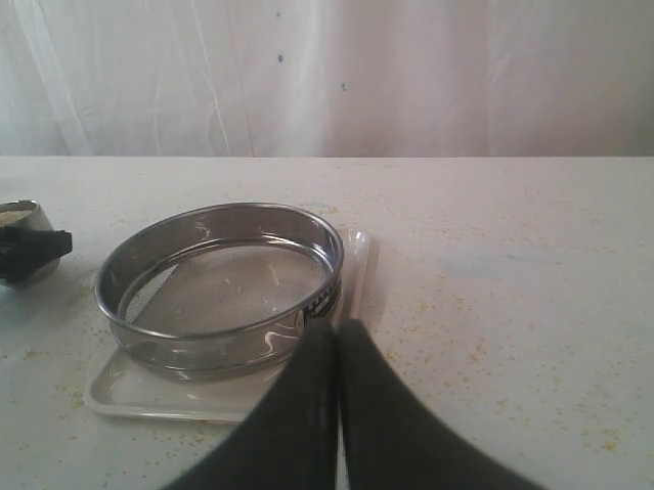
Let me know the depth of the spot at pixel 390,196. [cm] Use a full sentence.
Measured from the camera, the spot at pixel 390,196 is 63.1 cm away.
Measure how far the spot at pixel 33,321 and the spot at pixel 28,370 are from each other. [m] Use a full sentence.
A straight line from the spot at pixel 33,321 to the spot at pixel 28,370 would be 0.075 m long.
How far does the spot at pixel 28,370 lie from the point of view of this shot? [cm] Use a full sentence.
Measured from the camera, the spot at pixel 28,370 is 41.6 cm away.
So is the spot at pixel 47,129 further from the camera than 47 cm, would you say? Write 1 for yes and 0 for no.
1
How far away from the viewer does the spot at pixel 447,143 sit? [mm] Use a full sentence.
The camera sees the spot at pixel 447,143 at a depth of 786 mm.
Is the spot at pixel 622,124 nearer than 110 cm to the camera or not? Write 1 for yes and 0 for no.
1
